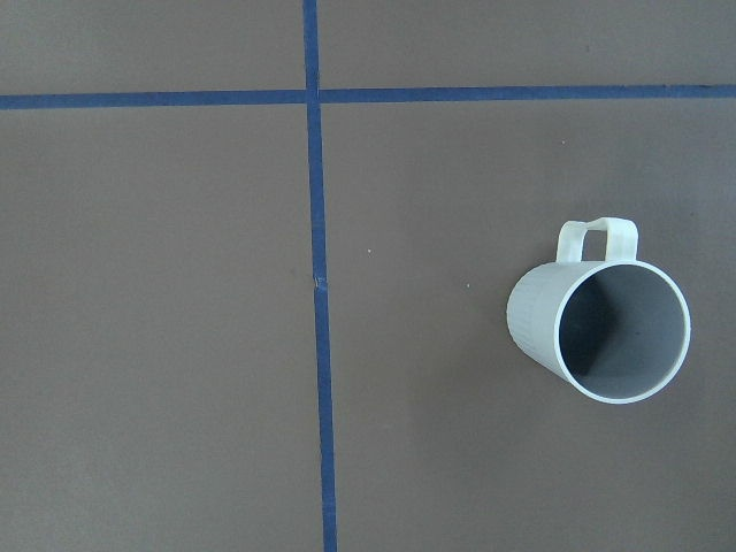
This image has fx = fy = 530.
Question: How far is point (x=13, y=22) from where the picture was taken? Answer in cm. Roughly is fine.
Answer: Somewhere near 37 cm.

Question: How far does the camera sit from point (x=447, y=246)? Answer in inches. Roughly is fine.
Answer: It's about 15 in away.

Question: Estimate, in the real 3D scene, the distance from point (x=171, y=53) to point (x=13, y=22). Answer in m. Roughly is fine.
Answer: About 0.11 m.

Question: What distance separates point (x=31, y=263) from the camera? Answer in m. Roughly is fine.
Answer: That's 0.37 m.

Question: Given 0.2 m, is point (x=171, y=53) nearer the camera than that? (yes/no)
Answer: no

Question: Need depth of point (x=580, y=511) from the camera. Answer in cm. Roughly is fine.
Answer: I'd estimate 41 cm.

